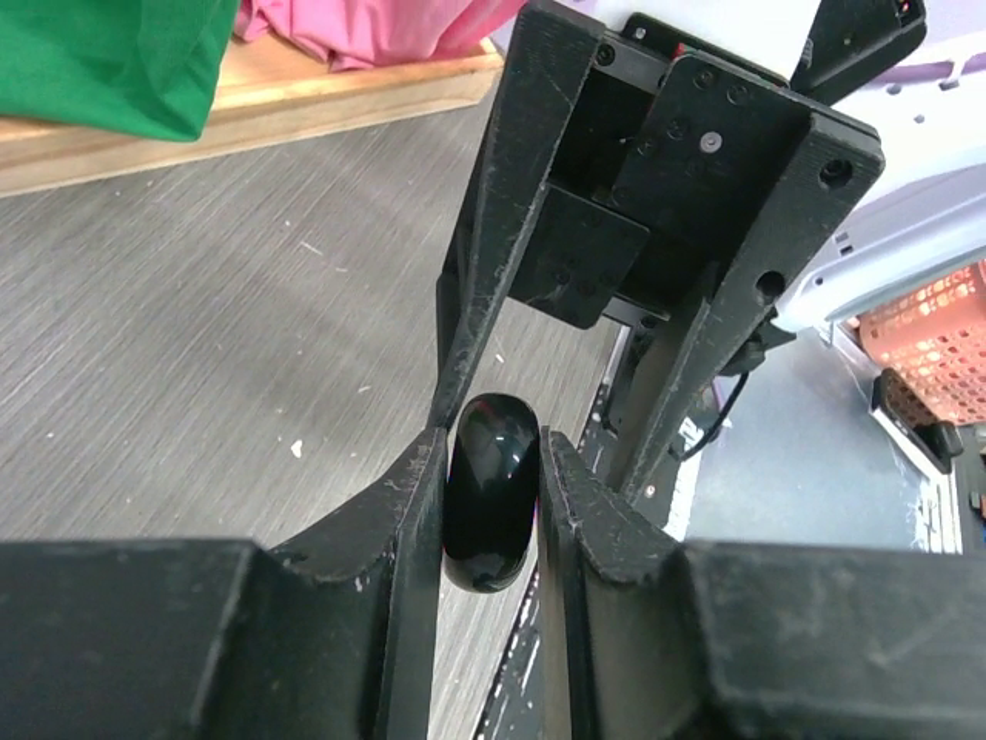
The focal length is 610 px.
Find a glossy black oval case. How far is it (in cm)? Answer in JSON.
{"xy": [490, 495], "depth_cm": 12.8}
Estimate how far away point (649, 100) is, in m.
0.173
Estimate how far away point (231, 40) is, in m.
0.469
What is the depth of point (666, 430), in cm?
16.9
